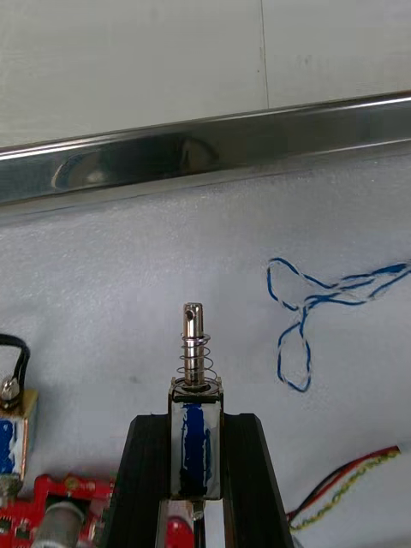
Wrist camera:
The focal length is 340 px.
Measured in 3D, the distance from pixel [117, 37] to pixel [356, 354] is 14.4 centimetres.
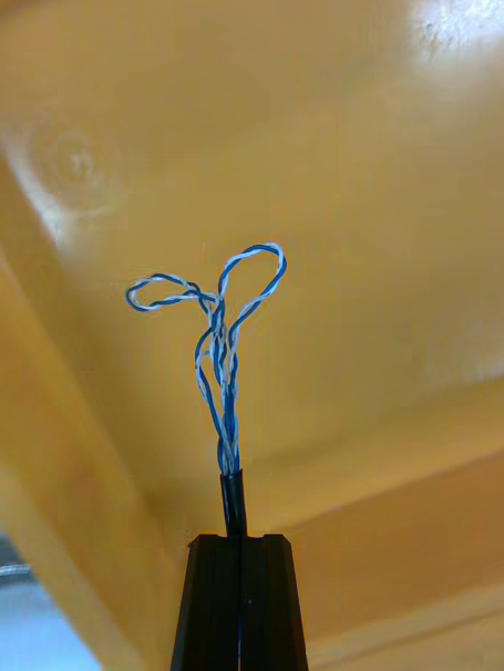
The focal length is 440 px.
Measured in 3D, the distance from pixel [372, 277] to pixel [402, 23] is 10.0 centimetres.
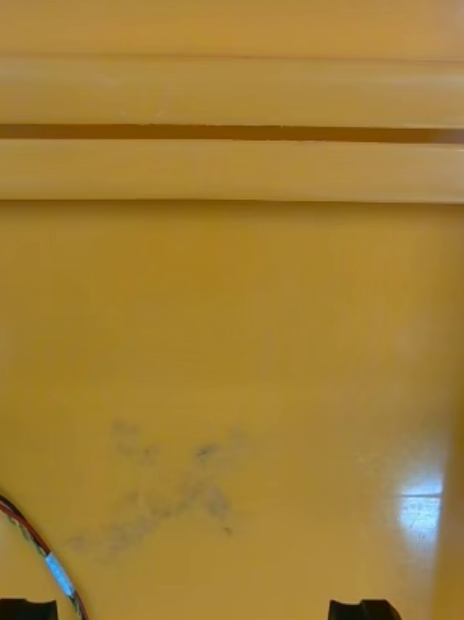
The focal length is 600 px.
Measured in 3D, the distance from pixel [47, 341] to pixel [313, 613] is 18.3 centimetres.
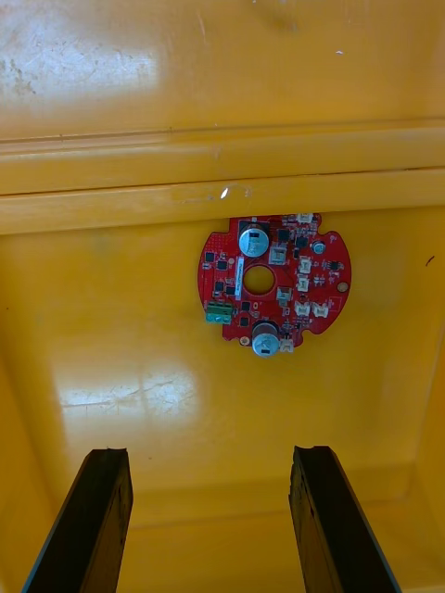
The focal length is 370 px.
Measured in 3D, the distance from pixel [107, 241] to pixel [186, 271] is 5.0 centimetres.
